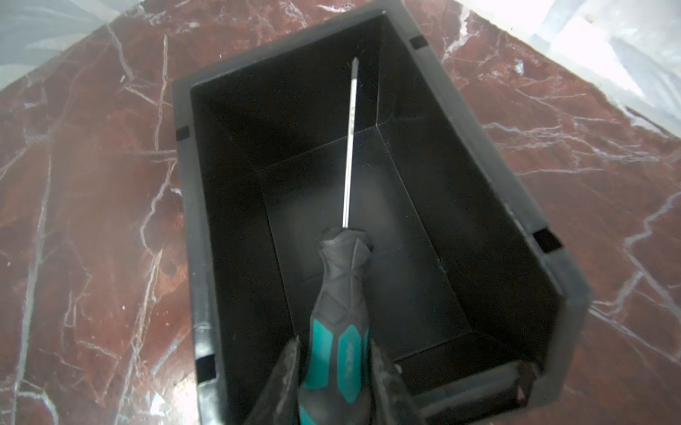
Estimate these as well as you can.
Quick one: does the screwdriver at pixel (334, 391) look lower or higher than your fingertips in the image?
lower
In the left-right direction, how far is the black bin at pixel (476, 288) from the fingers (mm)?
70 millimeters right
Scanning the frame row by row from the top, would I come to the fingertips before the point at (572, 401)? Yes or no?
yes
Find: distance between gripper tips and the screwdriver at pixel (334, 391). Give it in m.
approx. 0.02 meters
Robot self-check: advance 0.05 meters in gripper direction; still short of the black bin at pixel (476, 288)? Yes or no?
no
